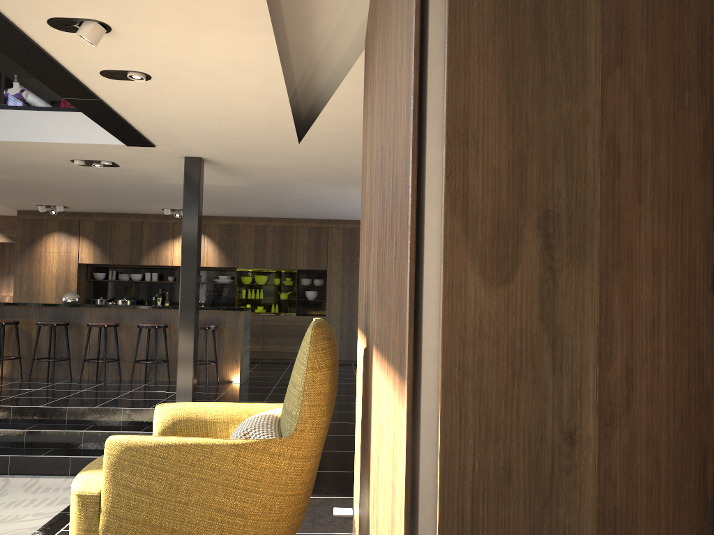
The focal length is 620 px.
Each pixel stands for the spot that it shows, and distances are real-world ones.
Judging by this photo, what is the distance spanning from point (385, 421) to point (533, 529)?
0.52 m

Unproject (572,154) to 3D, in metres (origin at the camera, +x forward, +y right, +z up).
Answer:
(1.20, 0.42, 0.23)

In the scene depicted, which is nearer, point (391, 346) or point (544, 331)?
point (544, 331)

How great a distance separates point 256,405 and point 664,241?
2164 mm

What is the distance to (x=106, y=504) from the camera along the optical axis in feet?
7.16

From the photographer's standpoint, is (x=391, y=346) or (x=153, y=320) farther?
(x=153, y=320)

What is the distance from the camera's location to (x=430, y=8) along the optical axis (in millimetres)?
1217

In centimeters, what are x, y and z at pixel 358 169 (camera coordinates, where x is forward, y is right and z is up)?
(716, 1, 123)

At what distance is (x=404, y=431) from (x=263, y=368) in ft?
31.0

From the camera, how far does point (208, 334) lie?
8.61m

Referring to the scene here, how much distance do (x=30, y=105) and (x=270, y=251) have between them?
58.5ft

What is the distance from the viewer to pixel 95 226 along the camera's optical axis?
37.6ft

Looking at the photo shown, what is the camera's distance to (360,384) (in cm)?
309

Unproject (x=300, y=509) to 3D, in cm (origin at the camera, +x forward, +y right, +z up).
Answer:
(234, -21, -88)

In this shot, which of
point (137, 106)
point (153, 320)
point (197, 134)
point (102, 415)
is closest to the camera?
point (137, 106)

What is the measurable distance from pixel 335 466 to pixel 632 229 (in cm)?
356

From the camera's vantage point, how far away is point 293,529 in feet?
7.62

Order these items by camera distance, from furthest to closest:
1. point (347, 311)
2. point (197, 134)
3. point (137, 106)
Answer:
point (347, 311) > point (197, 134) > point (137, 106)

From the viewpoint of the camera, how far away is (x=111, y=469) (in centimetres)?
219

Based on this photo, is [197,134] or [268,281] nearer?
[197,134]

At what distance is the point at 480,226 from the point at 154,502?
1627 mm

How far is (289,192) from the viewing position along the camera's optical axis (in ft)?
28.9

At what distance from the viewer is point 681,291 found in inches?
47.0
